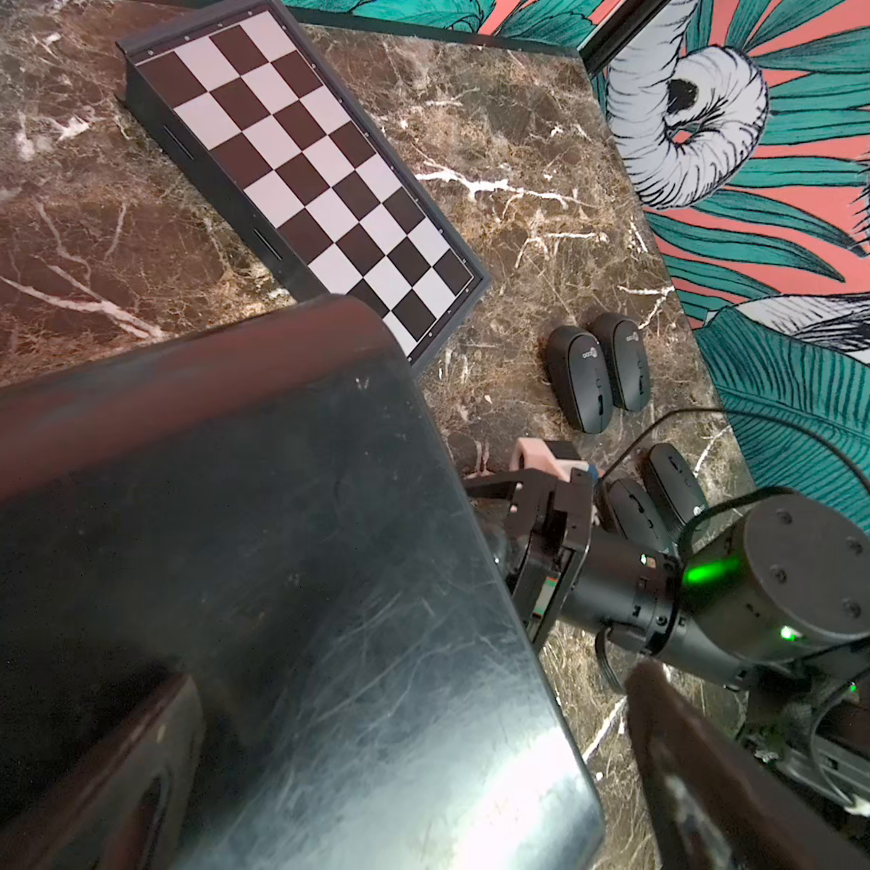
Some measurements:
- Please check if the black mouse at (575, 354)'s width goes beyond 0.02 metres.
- Yep
